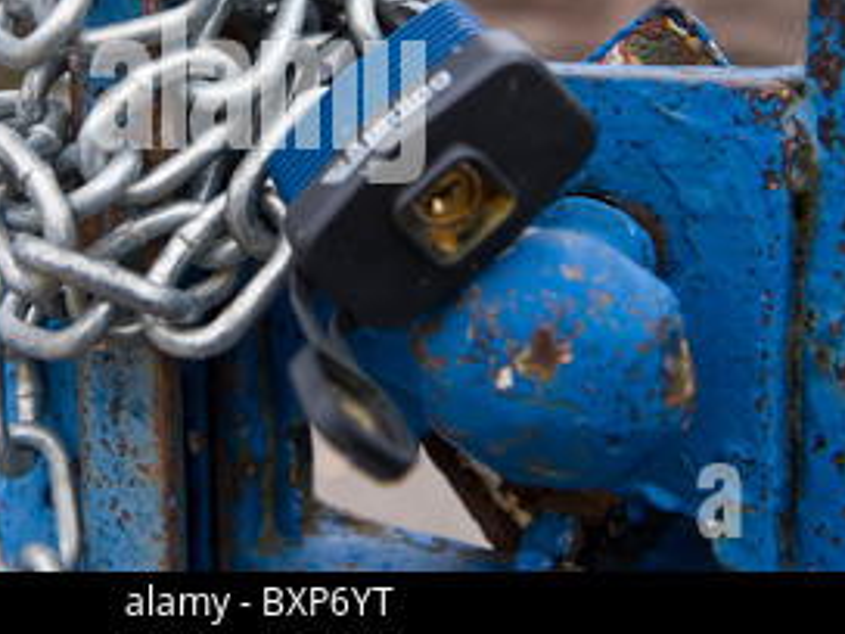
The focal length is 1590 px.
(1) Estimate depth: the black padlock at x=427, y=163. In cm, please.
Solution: 30.6 centimetres
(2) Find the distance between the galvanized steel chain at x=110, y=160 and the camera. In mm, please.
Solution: 342 millimetres
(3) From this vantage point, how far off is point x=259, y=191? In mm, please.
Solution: 336 millimetres
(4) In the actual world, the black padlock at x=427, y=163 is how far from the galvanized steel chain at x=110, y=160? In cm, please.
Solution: 7.4 centimetres
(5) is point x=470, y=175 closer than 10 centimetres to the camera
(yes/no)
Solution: No
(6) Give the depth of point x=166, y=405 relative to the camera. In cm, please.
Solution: 38.3 centimetres
